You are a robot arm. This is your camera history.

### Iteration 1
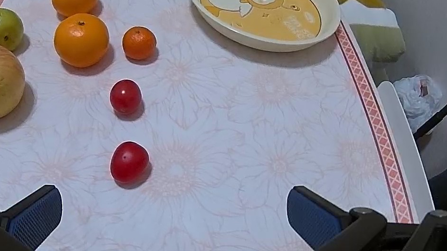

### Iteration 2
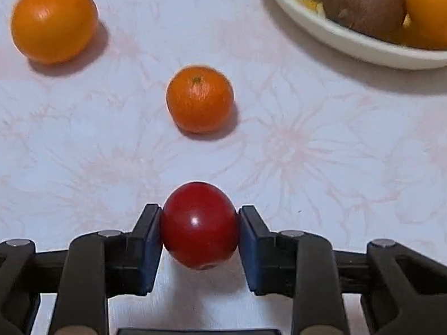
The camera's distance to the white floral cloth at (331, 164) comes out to 21.8 cm.
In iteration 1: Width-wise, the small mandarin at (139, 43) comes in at 3.6 cm.
